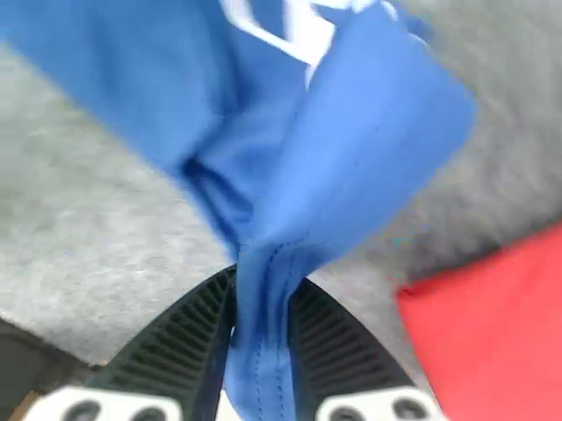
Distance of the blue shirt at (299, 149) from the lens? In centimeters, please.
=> 10.3 cm
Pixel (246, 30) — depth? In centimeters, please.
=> 16.6 cm
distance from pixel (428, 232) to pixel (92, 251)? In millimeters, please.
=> 193 mm
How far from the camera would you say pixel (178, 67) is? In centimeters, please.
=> 16.7 cm
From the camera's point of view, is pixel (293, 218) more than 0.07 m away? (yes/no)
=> yes
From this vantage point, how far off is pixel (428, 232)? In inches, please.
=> 8.8 in
